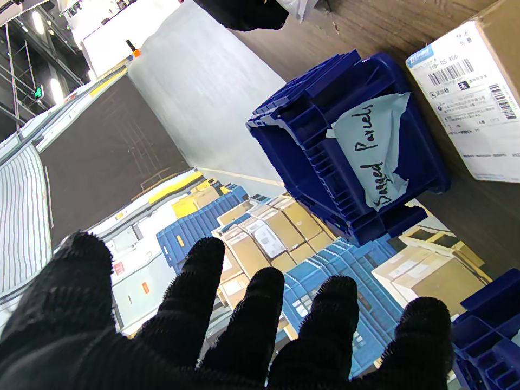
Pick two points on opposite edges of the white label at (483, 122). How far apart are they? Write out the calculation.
Physical size ~ 12.5 cm
Edge pixels: (439, 39), (515, 181)
Size in the image = sqrt((515 - 439)**2 + (181 - 39)**2) = 161 px
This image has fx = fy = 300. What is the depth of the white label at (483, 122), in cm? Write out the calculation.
Distance = focal length * physical size / size in the image = 300 * 12.5 / 161 = 23.3 cm
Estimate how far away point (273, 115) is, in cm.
36.6
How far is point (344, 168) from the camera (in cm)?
34.2
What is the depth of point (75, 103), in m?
1.008
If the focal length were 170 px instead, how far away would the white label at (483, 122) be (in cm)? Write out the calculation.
Distance = focal length * physical size / size in the image = 170 * 12.5 / 161 = 13.2 cm
